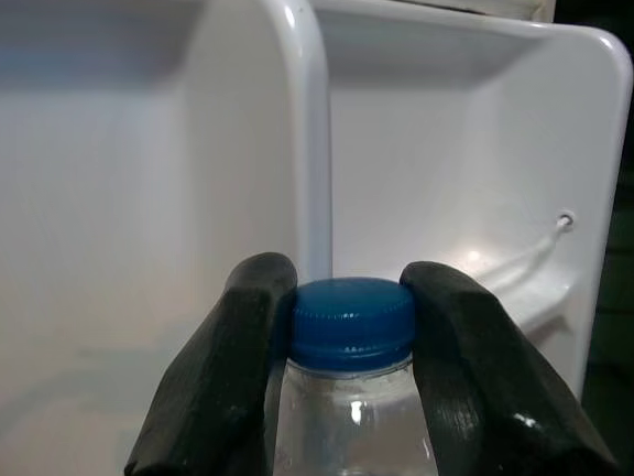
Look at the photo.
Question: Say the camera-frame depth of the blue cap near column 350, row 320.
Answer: Approx. 3.3 inches.

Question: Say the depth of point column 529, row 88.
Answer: Approx. 9.7 inches.

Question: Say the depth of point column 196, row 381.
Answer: Approx. 2.4 inches.

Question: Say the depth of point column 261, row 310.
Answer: Approx. 3.0 inches.

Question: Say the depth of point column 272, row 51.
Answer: Approx. 4.6 inches.

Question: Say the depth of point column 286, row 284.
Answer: Approx. 3.6 inches.

